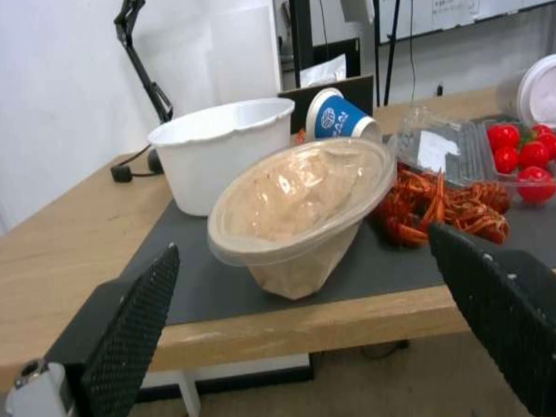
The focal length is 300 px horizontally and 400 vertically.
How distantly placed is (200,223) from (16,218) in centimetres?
87.9

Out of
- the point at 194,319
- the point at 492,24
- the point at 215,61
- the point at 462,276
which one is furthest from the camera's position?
the point at 492,24

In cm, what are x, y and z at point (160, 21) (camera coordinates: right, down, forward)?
(-30.2, -35.9, 76.5)

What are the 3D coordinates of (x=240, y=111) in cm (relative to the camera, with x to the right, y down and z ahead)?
(-7.0, -13.5, 56.2)

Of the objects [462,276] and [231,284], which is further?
[231,284]

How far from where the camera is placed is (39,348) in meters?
0.267

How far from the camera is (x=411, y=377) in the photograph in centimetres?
104.5

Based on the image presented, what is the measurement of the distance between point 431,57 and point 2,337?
3.042 meters

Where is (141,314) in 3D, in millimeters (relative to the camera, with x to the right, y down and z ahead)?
(-42, 25, 91)

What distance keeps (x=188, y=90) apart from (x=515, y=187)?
28.98 inches

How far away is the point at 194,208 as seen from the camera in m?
0.419

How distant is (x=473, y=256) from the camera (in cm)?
8.8

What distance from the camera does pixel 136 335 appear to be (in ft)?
0.291

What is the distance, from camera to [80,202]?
585mm

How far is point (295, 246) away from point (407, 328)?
0.110 meters

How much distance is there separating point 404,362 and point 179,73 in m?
1.053

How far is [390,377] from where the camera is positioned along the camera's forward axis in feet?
3.466

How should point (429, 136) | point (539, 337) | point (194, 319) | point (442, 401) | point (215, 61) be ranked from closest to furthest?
point (539, 337)
point (194, 319)
point (429, 136)
point (215, 61)
point (442, 401)

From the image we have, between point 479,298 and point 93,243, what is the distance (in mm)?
471

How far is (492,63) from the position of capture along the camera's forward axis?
263.7 centimetres

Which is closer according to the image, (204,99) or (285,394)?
(204,99)

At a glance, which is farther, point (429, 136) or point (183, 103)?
point (183, 103)

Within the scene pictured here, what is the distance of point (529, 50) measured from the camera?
2.605m
